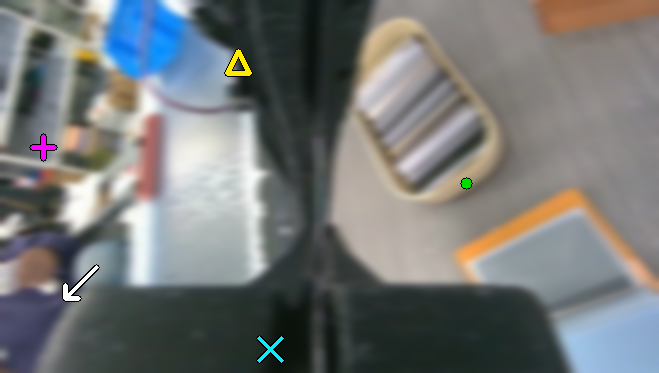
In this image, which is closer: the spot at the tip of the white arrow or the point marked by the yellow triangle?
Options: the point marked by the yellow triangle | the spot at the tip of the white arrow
the point marked by the yellow triangle
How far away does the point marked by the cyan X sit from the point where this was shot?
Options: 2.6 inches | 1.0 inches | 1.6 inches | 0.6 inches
1.6 inches
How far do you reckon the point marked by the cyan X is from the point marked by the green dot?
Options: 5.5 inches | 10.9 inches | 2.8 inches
10.9 inches
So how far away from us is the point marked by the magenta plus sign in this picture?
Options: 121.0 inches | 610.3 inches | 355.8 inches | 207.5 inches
121.0 inches
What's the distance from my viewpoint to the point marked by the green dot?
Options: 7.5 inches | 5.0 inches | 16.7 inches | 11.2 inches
11.2 inches
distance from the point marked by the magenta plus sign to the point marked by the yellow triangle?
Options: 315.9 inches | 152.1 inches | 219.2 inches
152.1 inches
